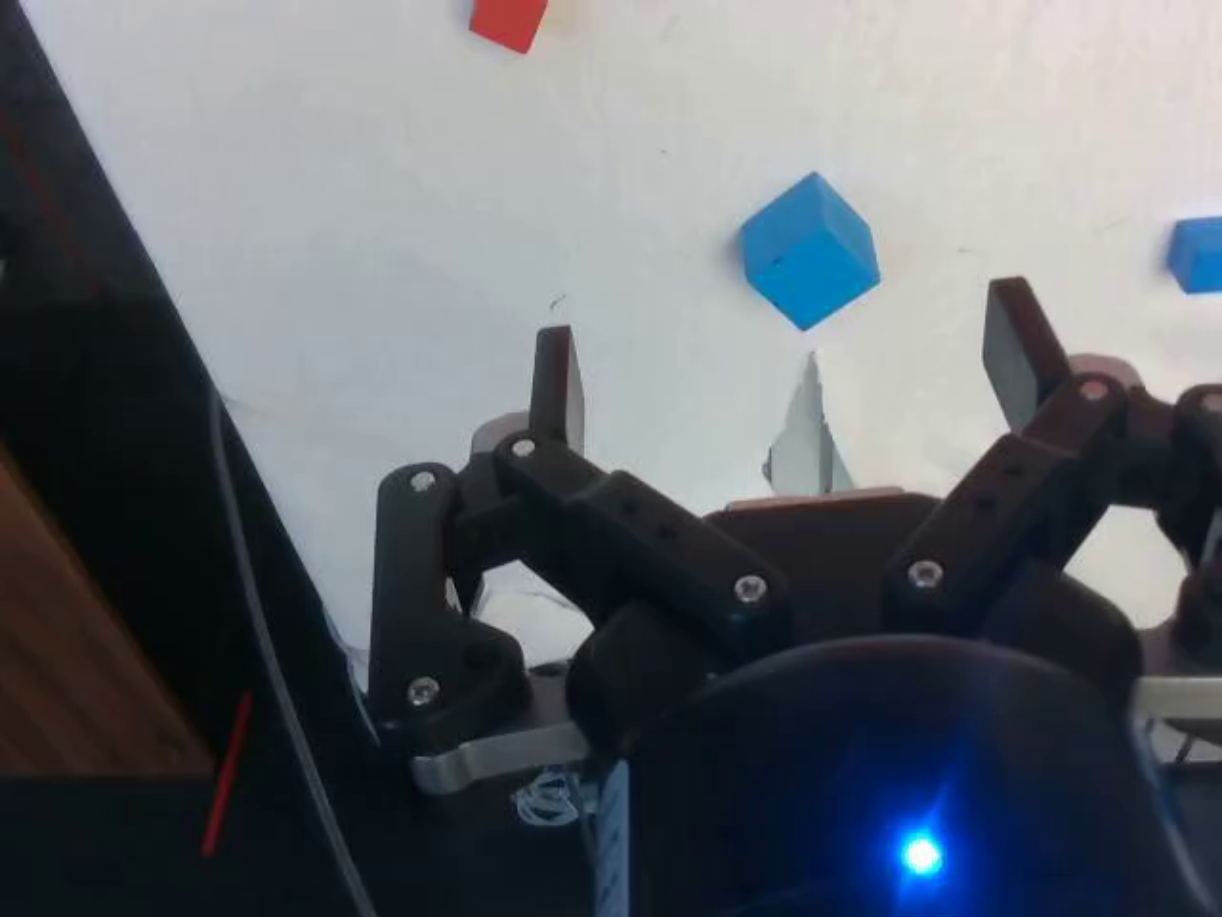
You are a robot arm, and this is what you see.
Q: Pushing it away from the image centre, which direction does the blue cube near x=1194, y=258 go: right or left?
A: right
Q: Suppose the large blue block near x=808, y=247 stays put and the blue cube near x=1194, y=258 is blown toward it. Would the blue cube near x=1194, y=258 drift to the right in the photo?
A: no
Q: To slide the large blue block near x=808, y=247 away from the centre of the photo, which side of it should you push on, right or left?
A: left
